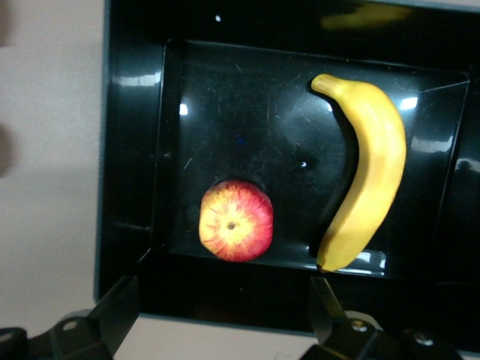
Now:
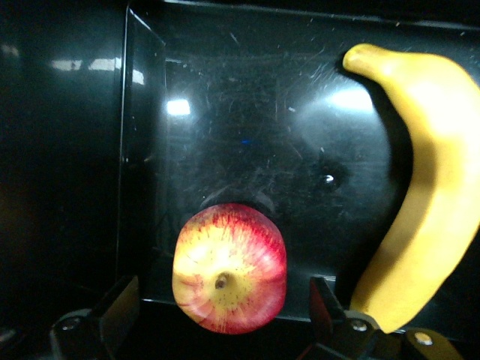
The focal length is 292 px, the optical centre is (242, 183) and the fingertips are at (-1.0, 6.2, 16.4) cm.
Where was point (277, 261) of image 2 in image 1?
[267, 212]
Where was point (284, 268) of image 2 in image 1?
[271, 217]
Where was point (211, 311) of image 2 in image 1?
[225, 245]
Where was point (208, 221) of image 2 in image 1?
[222, 188]
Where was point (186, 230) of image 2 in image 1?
[208, 195]
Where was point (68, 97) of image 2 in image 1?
[132, 106]
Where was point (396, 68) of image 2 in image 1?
[344, 91]
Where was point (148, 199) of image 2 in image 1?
[176, 179]
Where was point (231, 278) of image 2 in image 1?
[238, 224]
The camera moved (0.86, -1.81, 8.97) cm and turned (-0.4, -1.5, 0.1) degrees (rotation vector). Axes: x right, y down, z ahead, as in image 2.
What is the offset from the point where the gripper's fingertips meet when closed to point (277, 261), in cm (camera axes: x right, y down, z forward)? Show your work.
Match in image 1: (267, 212)
Lens distortion: small
Without the rotation = (267, 212) rotated by (0.4, 1.5, -0.1) degrees = (275, 210)
Disparity in y = 210 - 261 = -51 px
Pixels from centre = 210 - 183 = 27 px
Depth = (focal length * move down - pixels from centre * move ahead) / disparity = (292 * (-1.81) - 27 * 8.97) / (-51) = (-528.52 - 242.19) / (-51) = -770.71 / (-51) = 15.1 cm
Right of the camera = (x - centre x) * depth / focal length = (277 - 242) * 15.1 / 292 = 1.8 cm
Down from the camera = (y - centre y) * depth / focal length = (261 - 183) * 15.1 / 292 = 4.0 cm
Offset = (right, down, depth) - fingertips = (1.8, 4.0, 15.1) - (-1.0, 6.2, 16.4) = (2.8, -2.2, -1.3) cm
Would the fingertips close on that exact spot? no
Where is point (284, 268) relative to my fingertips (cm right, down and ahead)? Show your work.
Match in image 1: (271, 217)
Lens distortion: small
Without the rotation = (271, 217) rotated by (0.4, 1.5, -0.1) degrees = (279, 215)
Disparity in y = 215 - 268 = -53 px
Pixels from centre = 215 - 183 = 32 px
Depth = (focal length * move down - pixels from centre * move ahead) / disparity = (292 * (-1.81) - 32 * 8.97) / (-53) = (-528.52 - 287.04) / (-53) = -815.56 / (-53) = 15.4 cm
Right of the camera = (x - centre x) * depth / focal length = (284 - 242) * 15.4 / 292 = 2.2 cm
Down from the camera = (y - centre y) * depth / focal length = (268 - 183) * 15.4 / 292 = 4.5 cm
Offset = (right, down, depth) - fingertips = (2.2, 4.5, 15.4) - (-1.0, 6.2, 16.4) = (3.2, -1.7, -1.0) cm
Would the fingertips close on that exact spot? maybe
